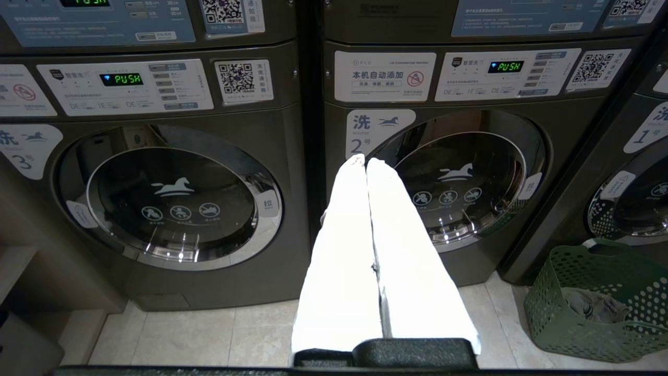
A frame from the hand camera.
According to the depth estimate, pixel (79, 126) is 69.2 cm from the camera.
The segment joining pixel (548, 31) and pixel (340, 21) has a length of 38.5 cm.
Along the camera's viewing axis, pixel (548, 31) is 62.9 cm out.
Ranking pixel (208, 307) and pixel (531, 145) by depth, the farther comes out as pixel (208, 307).
